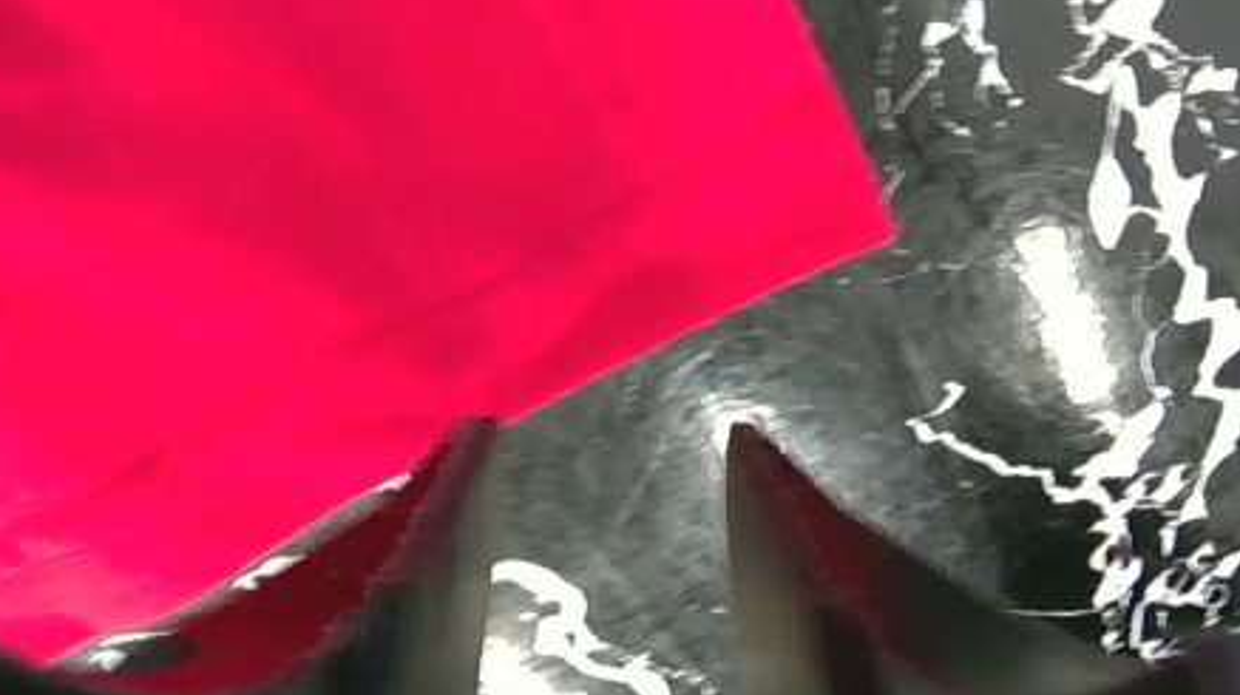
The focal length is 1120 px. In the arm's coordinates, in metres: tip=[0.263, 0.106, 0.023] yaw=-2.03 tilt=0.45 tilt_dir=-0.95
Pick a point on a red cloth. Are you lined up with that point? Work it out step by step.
Red cloth: at (259, 60)
Going straight down, the gripper lands at: (584, 389)
Gap right in the picture ≈ -0.038 m
Gap up in the picture ≈ 0.054 m
Picture right, in the arm's axes = (cos(yaw), sin(yaw)) = (cos(-2.03), sin(-2.03)) = (-0.443, -0.896)
Picture up, in the arm's axes = (-sin(yaw), cos(yaw)) = (0.896, -0.443)
Move = gap right × picture right + gap up × picture up = -0.038 × (-0.443, -0.896) + 0.054 × (0.896, -0.443) = (0.065, 0.010) m
Target = tip + move = (0.263, 0.106) + (0.065, 0.010) = (0.328, 0.116) m
Distance to move = √(0.065² + 0.010²) = 0.066 m
Lined up (within 0.02 m)? 0.066 ≥ 0.02, so no
